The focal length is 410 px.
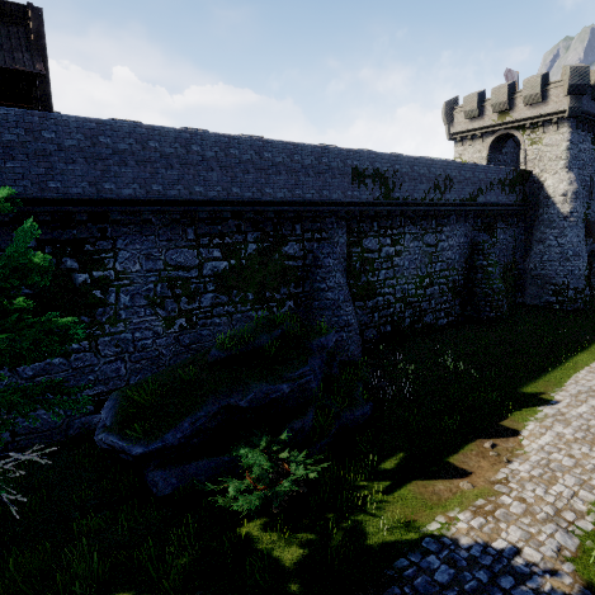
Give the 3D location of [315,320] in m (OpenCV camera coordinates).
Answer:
(0.92, 1.00, 19.32)

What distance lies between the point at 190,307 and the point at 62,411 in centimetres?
534

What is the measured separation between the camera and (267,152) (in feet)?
55.1

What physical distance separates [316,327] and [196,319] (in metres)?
4.89

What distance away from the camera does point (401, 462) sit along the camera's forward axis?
11.6m

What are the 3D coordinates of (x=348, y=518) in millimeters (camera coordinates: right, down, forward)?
(1201, 4972, 9514)

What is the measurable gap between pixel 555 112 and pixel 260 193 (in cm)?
2388

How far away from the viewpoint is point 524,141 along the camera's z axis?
29.1 metres

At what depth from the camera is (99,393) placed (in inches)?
601

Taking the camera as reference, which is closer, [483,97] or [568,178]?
[568,178]

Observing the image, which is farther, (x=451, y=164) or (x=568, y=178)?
(x=568, y=178)

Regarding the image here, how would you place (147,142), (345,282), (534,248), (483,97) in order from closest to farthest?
(147,142), (345,282), (534,248), (483,97)

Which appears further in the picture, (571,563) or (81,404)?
(571,563)

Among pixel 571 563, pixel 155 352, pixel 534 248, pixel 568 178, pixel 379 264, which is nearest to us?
pixel 571 563

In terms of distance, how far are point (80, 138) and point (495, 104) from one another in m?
29.6

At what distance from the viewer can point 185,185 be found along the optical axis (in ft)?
50.0

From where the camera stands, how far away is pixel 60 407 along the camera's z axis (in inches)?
280

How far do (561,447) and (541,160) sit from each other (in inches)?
976

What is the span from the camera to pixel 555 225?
2779cm

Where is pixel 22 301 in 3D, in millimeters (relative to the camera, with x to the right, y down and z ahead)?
(-5366, 25, 8569)

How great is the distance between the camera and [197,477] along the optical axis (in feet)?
35.2

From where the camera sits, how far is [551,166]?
27.8m

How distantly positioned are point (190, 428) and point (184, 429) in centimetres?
16
